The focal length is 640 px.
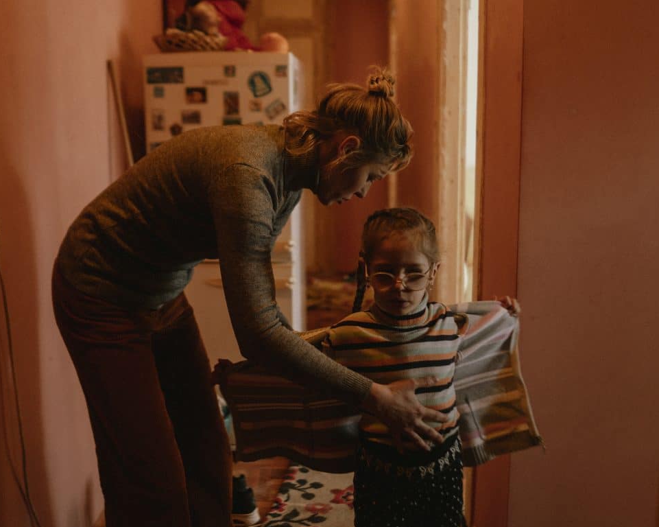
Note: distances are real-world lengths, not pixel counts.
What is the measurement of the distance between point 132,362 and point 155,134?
5.32 ft

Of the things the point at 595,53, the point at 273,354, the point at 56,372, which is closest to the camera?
the point at 273,354

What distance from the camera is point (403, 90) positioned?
3.83m

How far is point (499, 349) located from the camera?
144 centimetres

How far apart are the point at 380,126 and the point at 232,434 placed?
1854 millimetres

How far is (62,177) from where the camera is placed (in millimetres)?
1738

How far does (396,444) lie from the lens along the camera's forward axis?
1.24 metres

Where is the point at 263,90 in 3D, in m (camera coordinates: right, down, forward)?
(-0.27, -0.71, 2.63)

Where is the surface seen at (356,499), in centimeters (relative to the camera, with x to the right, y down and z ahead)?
(6, 49, 131)

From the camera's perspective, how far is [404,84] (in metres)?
3.81

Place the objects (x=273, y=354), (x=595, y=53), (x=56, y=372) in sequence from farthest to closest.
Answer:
(x=56, y=372) → (x=595, y=53) → (x=273, y=354)

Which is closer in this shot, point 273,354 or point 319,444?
point 273,354

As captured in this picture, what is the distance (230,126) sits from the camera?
1.22m

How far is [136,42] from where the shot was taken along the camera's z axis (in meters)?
2.71

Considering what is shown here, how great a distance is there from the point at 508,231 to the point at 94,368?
0.96m

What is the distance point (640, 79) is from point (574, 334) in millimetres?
571

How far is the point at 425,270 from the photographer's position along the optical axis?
4.05ft

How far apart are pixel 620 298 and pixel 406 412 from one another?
0.63 metres

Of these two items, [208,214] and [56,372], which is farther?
[56,372]

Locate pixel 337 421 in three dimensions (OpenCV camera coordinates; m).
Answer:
(0.02, 0.36, 1.43)

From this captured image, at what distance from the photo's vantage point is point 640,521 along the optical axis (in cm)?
146

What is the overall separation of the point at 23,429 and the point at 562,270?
51.2 inches
